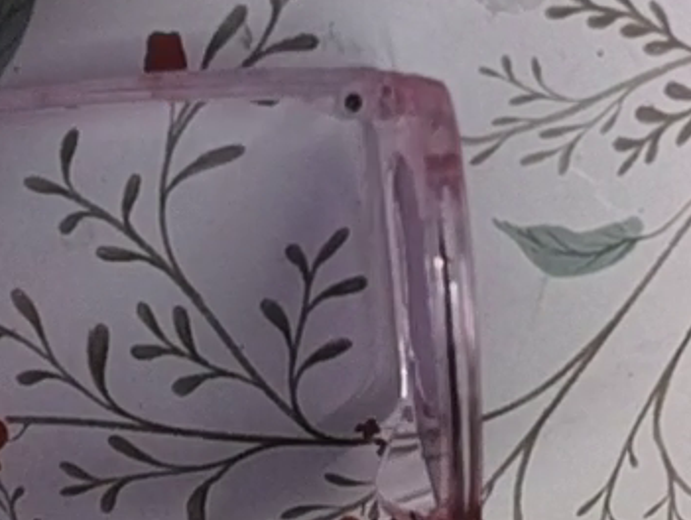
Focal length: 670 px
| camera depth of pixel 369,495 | 0.12 m. |
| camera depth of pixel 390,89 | 0.11 m. |
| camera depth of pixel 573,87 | 0.11 m. |
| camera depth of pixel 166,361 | 0.12 m. |
